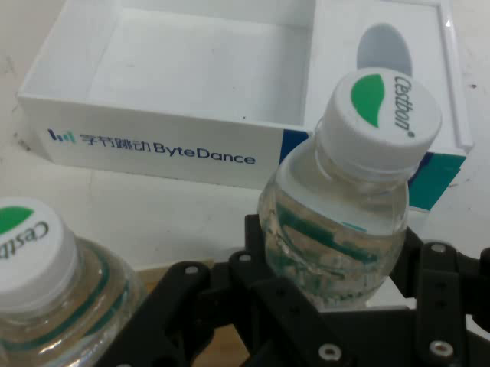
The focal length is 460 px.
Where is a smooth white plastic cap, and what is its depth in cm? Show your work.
Location: (38, 248)
Opposite edges: (39, 201), (39, 307)
Apparent span = 307 - 201 = 106 px
Actual span ≈ 3.1 cm
Distance from the camera = focal length * actual span / apparent span = 460 * 3.1 / 106 = 13.5 cm
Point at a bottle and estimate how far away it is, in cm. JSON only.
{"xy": [70, 294], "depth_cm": 15.0}
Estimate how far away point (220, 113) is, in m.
0.40
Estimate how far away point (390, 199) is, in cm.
14.9
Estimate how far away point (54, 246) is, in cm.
13.2
